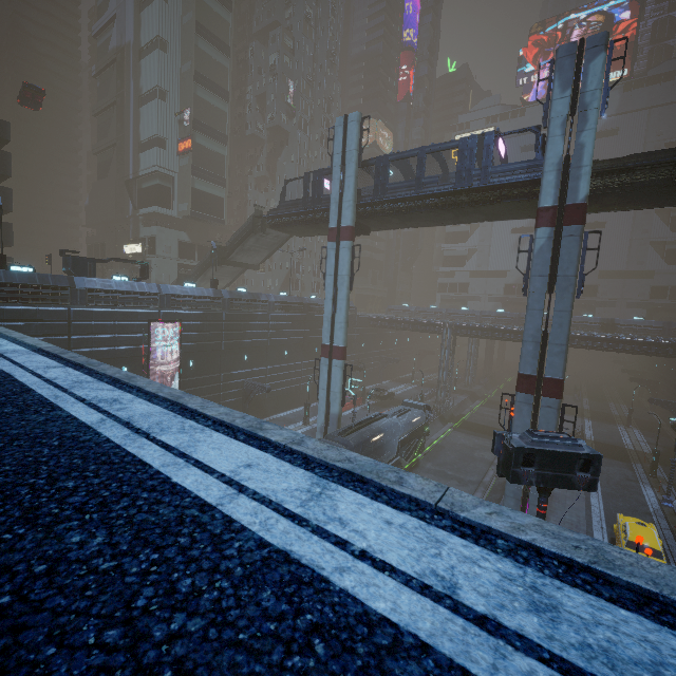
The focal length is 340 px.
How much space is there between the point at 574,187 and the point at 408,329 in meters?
34.8

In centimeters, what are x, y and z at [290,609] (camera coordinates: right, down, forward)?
(-18, 104, 129)

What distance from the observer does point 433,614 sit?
51.7 inches

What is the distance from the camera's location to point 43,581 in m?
1.34

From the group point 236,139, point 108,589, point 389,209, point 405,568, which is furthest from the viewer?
point 236,139

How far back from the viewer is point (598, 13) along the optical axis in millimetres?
67750

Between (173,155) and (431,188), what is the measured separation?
40.0 meters

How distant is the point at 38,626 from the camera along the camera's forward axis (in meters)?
1.16

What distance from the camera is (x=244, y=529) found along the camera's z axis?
1.72 m

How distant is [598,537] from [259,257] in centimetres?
3720

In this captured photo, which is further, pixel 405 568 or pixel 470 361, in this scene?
pixel 470 361

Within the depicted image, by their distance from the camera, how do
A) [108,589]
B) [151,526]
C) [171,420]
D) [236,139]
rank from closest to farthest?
[108,589] → [151,526] → [171,420] → [236,139]

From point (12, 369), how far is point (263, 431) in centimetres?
422

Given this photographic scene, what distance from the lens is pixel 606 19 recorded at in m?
67.1

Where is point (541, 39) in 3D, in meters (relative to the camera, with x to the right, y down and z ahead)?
(44.18, -64.83, 73.44)

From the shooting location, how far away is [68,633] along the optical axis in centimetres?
115

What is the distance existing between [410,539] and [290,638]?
77cm

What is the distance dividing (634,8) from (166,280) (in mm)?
99132

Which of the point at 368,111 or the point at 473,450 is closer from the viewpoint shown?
the point at 473,450

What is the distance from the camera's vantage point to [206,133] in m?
46.7

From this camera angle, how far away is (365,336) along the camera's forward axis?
54969 mm

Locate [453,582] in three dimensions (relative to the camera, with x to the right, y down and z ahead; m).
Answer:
(0.50, 1.07, 1.47)

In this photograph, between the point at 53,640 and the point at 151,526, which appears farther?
the point at 151,526
